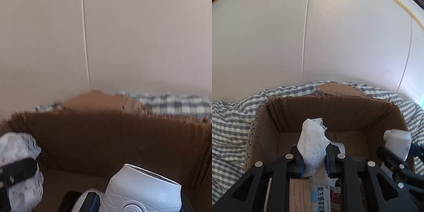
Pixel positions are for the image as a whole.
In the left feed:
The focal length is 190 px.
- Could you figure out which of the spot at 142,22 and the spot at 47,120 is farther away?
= spot at 142,22
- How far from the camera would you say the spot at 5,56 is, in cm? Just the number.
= 38.7
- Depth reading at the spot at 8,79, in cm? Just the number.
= 41.3
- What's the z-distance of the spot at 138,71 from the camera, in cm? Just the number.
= 30.9
